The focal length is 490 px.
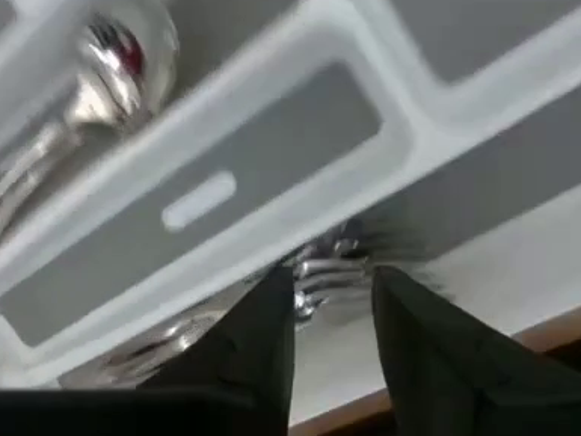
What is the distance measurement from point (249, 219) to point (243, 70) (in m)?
0.076

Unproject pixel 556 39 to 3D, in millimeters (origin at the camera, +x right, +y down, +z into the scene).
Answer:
(93, -62, 171)

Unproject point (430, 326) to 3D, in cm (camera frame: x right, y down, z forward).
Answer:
(2.2, 1.7, 7.8)

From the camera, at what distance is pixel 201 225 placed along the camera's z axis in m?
0.225

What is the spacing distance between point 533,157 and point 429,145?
0.186 ft

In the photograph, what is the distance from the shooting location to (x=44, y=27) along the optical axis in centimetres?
21.3

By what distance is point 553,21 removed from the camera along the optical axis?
0.559ft

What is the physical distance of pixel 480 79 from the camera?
0.180 metres

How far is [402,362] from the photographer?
0.087 m

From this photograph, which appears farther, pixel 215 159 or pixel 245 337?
pixel 215 159

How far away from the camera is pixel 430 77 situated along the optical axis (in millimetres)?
184

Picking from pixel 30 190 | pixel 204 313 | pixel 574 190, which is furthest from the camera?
pixel 30 190

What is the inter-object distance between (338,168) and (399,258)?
4.6cm

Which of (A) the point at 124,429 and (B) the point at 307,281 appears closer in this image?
(A) the point at 124,429

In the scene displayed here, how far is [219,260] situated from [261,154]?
4.8 cm

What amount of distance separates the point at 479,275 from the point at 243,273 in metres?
0.091

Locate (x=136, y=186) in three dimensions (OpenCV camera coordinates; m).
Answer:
(-0.070, -0.015, 0.222)

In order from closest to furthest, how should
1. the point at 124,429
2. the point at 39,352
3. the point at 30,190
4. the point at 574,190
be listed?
the point at 124,429 < the point at 574,190 < the point at 30,190 < the point at 39,352

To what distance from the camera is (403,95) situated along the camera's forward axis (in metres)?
0.150

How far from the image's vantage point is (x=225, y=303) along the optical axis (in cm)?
20.5

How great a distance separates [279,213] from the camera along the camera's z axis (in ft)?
0.698

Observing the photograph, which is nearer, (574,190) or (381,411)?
(574,190)
